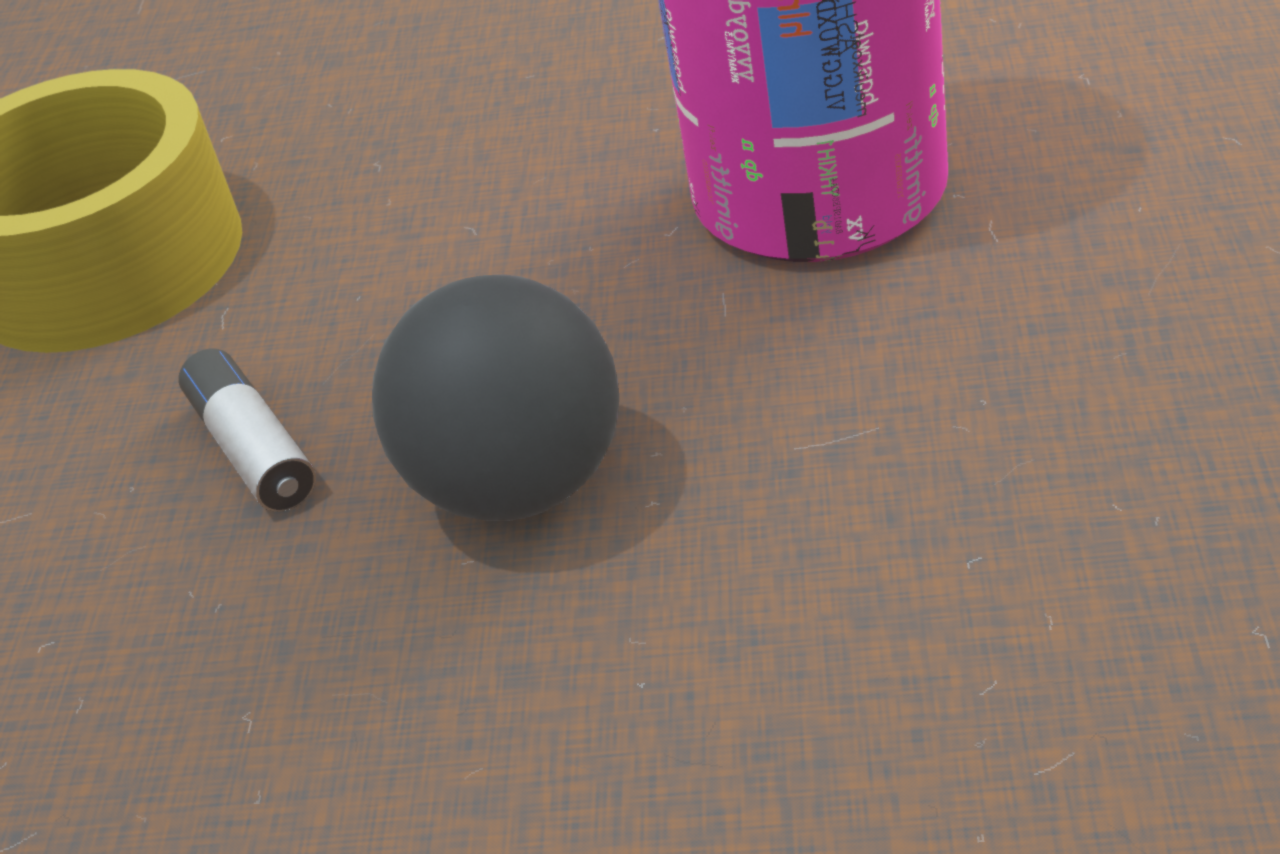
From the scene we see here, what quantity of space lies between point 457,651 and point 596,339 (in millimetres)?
89

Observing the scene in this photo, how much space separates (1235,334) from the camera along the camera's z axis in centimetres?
49.3

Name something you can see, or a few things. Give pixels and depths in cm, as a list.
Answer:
- ball (495, 397): 43.8 cm

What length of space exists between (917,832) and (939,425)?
0.134 m

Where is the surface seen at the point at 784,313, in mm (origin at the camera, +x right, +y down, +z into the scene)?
(44, -35, 531)

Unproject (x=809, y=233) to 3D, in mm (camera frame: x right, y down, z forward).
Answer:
(52, -59, 533)

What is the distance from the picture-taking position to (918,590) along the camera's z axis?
1.448 ft

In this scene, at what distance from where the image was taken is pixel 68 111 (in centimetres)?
61.3

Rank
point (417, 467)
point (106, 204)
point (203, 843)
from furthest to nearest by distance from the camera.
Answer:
point (106, 204)
point (417, 467)
point (203, 843)

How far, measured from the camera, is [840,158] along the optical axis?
0.515 meters

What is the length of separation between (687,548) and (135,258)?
21.9 cm

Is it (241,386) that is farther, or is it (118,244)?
(118,244)

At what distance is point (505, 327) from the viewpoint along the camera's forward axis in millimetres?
443

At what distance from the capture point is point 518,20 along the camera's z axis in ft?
2.273

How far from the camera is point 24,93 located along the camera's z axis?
61.1 centimetres

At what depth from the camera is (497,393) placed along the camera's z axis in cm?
43.8

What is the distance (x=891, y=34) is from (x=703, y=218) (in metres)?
0.093

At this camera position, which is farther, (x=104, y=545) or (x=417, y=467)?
(x=104, y=545)
